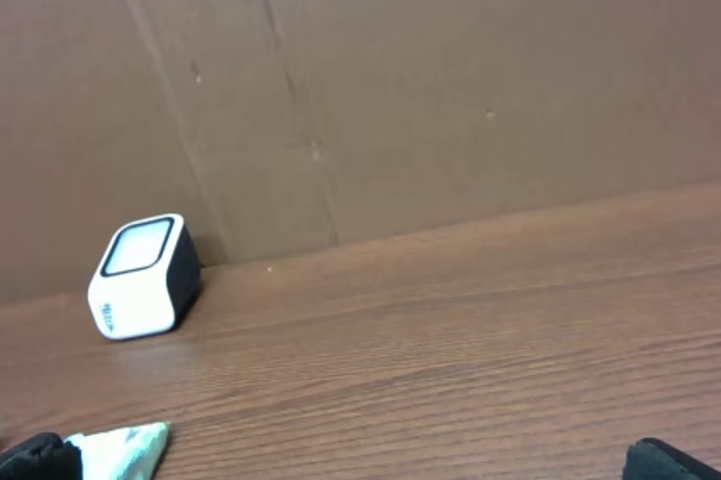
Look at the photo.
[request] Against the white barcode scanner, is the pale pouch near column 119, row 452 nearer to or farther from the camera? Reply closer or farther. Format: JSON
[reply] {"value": "closer"}
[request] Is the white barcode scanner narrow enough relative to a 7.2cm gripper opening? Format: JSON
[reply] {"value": false}
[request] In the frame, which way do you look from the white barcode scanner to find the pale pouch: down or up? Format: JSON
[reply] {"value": "down"}
